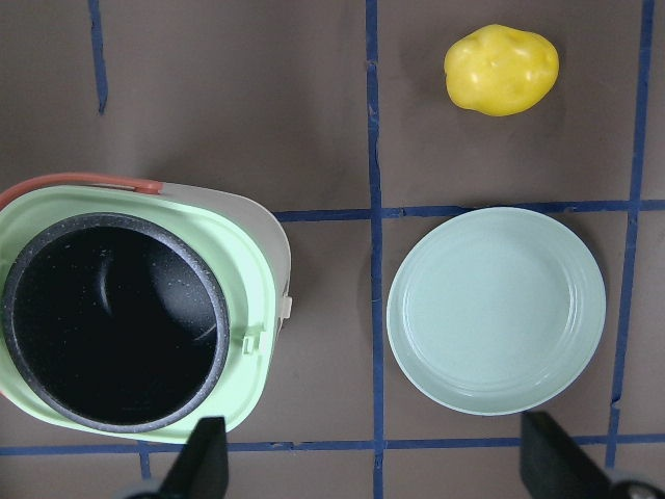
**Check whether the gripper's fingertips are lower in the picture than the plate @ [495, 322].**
yes

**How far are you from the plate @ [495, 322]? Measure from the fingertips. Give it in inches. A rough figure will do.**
13 in

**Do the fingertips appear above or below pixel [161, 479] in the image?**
above

